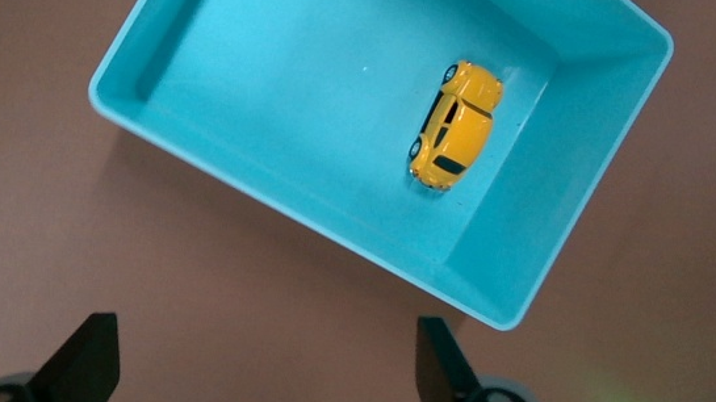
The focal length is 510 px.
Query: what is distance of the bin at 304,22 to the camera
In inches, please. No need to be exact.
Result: Approximately 16 in
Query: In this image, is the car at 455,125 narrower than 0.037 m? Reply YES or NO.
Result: NO
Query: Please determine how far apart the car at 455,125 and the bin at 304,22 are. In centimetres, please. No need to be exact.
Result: Approximately 14 cm
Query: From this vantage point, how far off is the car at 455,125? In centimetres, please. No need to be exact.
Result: Approximately 40 cm
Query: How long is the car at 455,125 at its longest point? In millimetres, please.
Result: Approximately 106 mm
